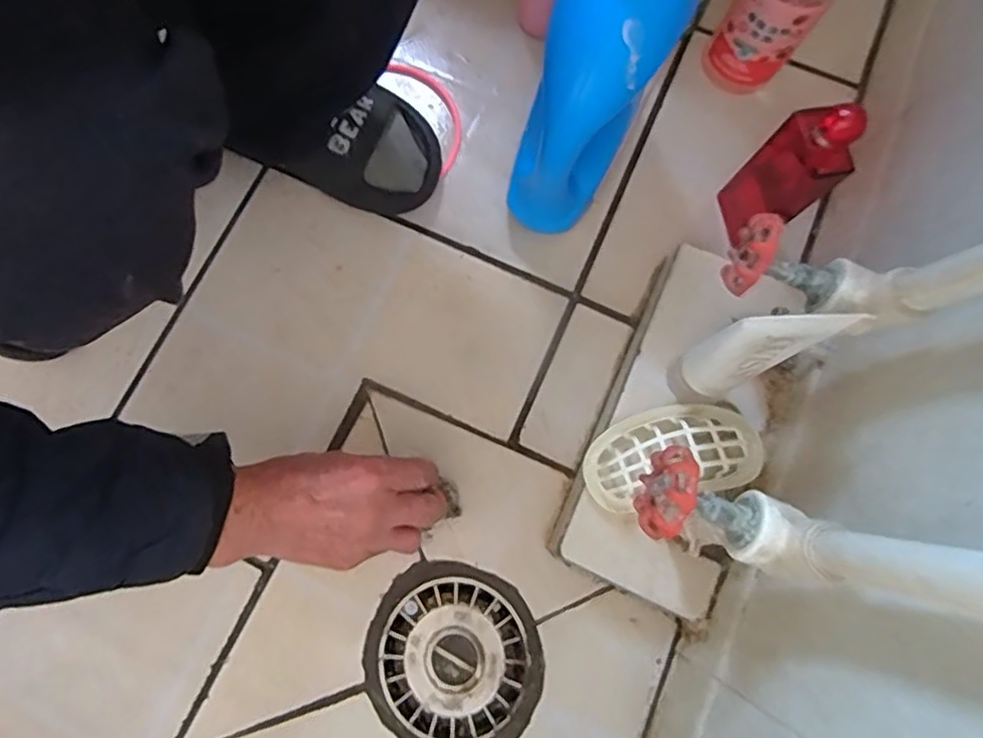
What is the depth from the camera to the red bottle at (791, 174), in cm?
49.0
